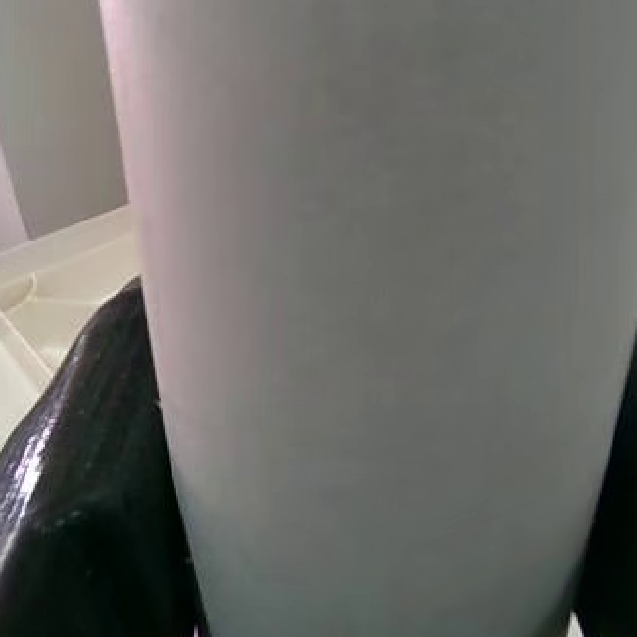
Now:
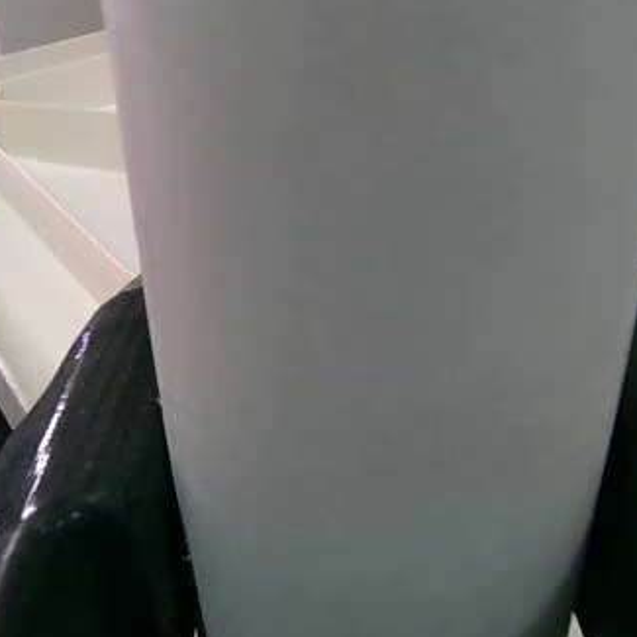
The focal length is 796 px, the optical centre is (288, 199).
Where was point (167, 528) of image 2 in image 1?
on the gripper
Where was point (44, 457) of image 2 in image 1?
on the gripper
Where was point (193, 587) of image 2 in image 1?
on the gripper
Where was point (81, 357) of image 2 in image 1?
on the gripper
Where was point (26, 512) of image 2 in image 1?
on the gripper
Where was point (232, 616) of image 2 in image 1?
on the gripper
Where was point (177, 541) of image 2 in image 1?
on the gripper
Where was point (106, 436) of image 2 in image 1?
on the gripper
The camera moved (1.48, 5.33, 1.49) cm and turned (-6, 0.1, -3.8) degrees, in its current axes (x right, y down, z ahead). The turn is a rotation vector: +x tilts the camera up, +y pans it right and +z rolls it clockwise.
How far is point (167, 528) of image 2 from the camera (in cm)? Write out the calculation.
Same point in image 1: it moves with the camera, so can't triangulate
Depth by eye ~ 6.0 cm
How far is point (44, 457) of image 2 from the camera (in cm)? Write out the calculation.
Same point in image 1: it moves with the camera, so can't triangulate
Depth by eye ~ 5.9 cm
